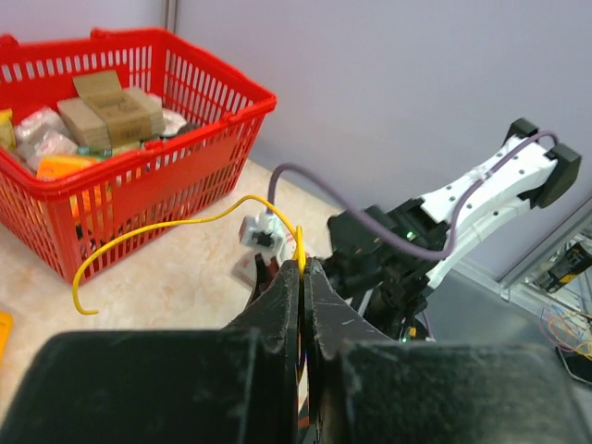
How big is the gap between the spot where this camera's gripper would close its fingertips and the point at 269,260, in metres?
0.31

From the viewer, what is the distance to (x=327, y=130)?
866 millimetres

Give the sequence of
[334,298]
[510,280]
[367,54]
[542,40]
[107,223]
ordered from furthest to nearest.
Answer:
[510,280]
[367,54]
[542,40]
[107,223]
[334,298]

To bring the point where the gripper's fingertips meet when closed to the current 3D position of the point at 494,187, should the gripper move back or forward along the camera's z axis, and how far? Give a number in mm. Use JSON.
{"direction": "forward", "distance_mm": 295}

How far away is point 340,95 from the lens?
0.81 meters

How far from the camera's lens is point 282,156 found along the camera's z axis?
37.72 inches

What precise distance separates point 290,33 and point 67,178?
1.931 feet

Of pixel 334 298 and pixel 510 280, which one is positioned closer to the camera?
pixel 334 298

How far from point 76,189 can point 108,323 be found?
23.3cm

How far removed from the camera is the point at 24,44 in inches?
21.55

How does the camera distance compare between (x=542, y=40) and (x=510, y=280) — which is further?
(x=510, y=280)

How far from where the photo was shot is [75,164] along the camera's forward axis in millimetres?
536

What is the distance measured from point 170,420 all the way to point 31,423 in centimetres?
1.1

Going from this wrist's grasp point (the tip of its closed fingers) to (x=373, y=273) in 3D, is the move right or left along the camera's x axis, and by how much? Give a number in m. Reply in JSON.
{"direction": "right", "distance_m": 0.081}

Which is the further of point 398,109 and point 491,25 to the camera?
point 398,109

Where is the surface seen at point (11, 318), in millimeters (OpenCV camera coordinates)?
(-379, 126, 469)

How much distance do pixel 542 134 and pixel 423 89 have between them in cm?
30.9

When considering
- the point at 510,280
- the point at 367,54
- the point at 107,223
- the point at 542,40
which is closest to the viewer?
the point at 107,223

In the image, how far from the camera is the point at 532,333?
77.9 centimetres

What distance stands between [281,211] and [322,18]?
412 mm

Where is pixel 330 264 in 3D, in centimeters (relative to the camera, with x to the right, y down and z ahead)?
(3.4, 4.7, 41.3)

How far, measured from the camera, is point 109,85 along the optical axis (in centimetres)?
67.2

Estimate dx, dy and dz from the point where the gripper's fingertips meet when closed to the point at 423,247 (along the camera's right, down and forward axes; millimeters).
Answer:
(141, 10, 269)

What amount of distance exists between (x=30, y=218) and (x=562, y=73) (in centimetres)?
86.4

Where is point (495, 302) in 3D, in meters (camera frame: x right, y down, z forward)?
(0.445, 0.182, 0.821)

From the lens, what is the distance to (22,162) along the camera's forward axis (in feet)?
1.86

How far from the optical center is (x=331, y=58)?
77.4cm
